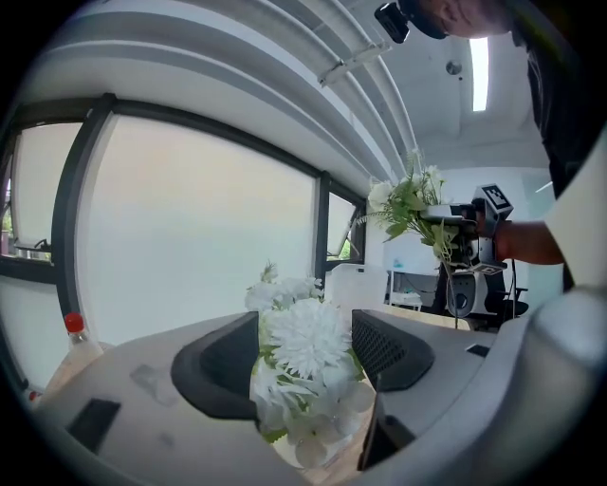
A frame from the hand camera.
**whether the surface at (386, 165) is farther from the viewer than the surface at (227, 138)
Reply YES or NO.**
YES

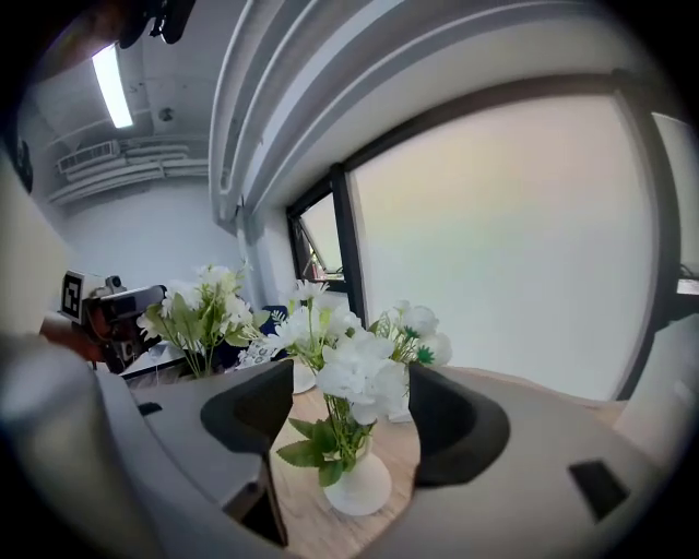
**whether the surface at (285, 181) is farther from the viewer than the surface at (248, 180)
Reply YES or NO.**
NO

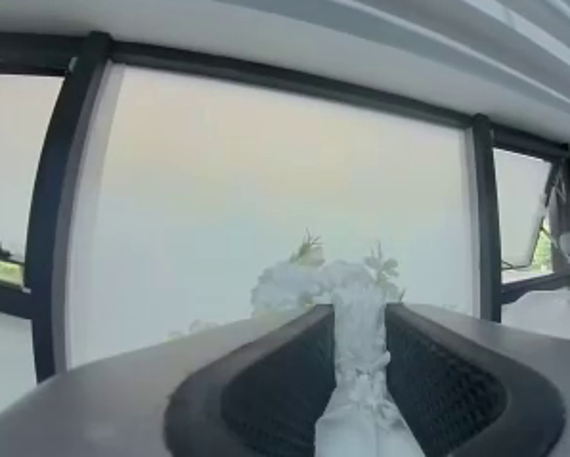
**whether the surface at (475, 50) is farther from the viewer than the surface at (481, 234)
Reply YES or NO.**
NO

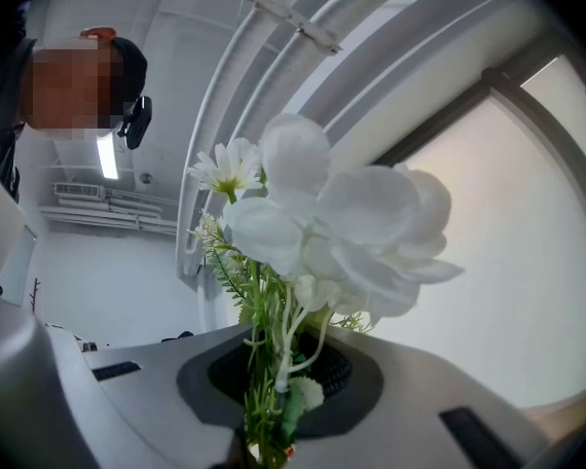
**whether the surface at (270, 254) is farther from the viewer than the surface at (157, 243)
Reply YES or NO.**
NO

